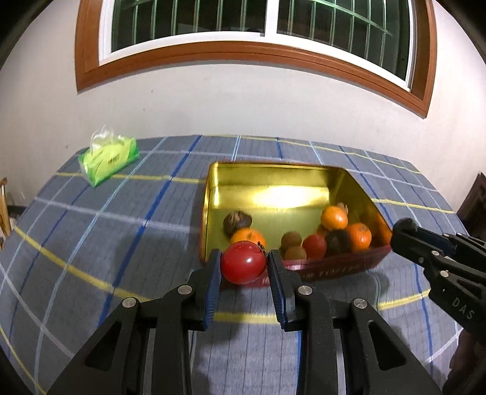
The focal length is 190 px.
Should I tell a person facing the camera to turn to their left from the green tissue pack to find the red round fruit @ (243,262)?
yes

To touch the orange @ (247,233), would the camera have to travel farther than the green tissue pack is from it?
no

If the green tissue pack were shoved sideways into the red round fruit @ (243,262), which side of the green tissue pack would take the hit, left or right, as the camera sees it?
right

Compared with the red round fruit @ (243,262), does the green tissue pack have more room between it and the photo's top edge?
no

